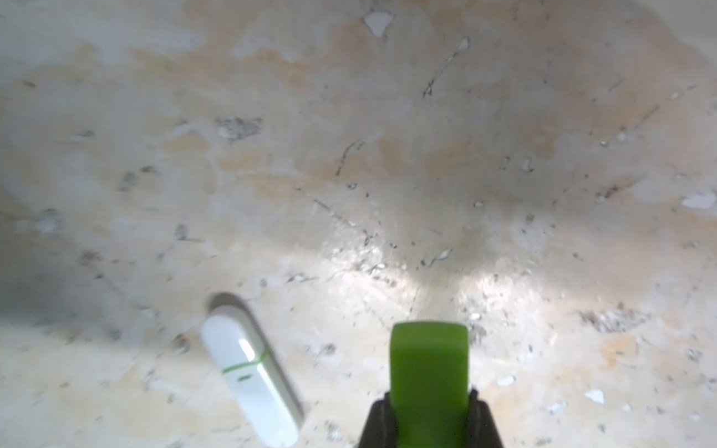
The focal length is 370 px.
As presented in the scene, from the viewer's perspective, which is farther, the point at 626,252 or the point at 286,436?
the point at 286,436

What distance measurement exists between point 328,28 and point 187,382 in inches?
5.39

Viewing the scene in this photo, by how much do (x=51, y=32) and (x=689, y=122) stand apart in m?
0.191

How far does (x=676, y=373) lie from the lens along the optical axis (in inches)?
4.76

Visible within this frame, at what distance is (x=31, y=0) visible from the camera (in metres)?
0.124

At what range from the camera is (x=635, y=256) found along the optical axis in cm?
11.1

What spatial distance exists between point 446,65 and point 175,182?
0.095m

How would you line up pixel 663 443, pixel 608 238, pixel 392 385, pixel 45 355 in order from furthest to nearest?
pixel 45 355, pixel 663 443, pixel 608 238, pixel 392 385

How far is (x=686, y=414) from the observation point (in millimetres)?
125

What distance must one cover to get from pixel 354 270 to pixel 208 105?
0.220 feet

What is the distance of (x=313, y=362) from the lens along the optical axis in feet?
0.489

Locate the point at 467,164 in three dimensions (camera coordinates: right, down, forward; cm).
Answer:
(3.5, -1.8, 11.2)

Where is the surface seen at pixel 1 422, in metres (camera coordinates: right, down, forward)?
(-0.149, 0.078, 0.190)

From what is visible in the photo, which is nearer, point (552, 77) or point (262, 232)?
point (552, 77)

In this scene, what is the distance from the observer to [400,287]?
0.131 m

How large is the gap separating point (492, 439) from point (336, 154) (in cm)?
8.4

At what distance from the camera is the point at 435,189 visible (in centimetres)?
11.7

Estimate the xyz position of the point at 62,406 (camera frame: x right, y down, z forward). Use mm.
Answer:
(-120, 70, 180)

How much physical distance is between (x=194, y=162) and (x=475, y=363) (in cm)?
11.7

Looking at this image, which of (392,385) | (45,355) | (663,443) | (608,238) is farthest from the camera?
(45,355)

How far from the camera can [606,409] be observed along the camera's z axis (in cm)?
13.1

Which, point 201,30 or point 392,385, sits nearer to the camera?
point 392,385

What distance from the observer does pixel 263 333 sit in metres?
0.148
